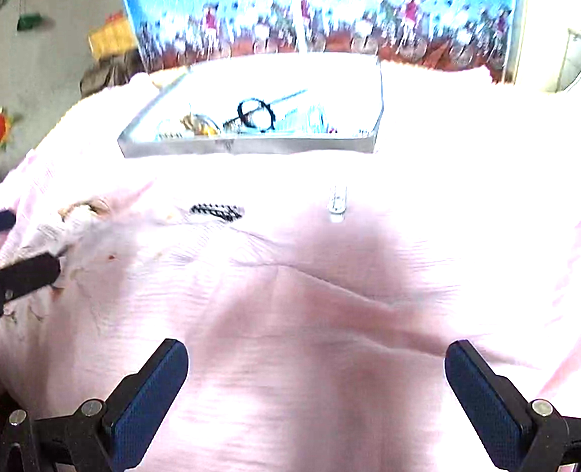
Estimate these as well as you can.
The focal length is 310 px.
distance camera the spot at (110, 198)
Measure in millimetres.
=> 317
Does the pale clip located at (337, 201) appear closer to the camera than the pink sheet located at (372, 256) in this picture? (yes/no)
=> no
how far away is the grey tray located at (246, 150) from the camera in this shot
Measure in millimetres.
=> 336
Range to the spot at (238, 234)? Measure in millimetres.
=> 241
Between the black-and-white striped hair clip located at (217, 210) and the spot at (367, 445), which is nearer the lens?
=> spot at (367, 445)
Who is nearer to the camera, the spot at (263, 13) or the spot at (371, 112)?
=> spot at (371, 112)
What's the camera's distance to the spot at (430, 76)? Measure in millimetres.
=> 429
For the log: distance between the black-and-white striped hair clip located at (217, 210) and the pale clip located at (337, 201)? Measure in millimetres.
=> 109
